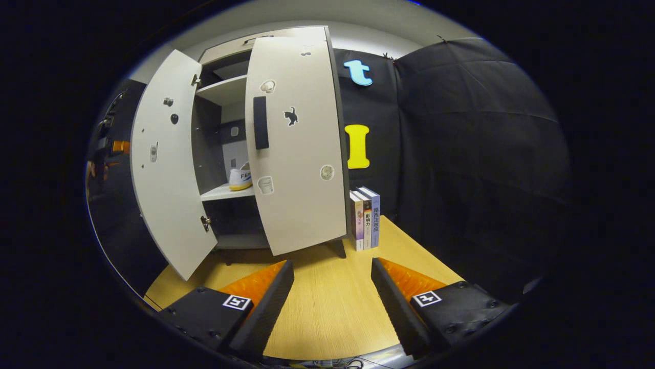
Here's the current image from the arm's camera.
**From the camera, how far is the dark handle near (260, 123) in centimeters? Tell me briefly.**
That's 33.2 cm.

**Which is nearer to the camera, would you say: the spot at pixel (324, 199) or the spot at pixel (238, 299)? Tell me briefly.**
The spot at pixel (238, 299) is nearer the lens.

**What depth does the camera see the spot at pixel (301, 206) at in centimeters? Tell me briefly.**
45.4 cm or so.

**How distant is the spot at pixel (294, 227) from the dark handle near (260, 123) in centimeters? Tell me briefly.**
Approximately 33.7 cm.

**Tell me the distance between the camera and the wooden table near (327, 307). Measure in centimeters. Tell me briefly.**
It's about 33.6 cm away.

